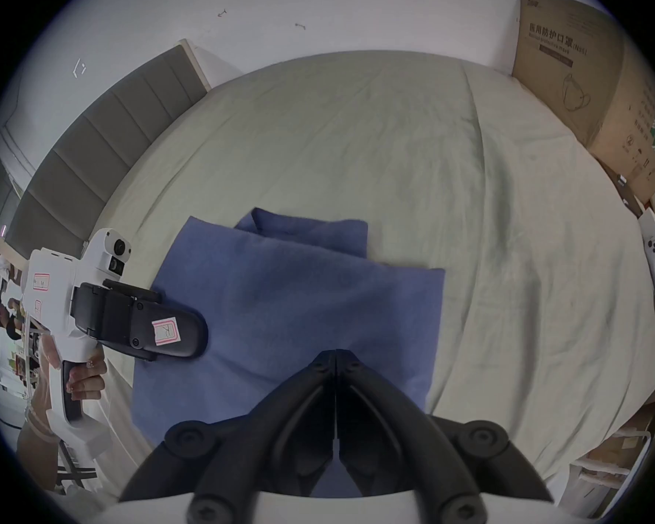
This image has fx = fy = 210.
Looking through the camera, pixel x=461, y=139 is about 21.1 cm away.
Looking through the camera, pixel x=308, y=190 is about 21.2 cm away.
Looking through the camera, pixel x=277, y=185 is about 22.6 cm away.
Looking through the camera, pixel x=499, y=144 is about 18.9 cm away.
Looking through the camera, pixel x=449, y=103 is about 26.0 cm away.
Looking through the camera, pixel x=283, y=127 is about 28.9 cm away.
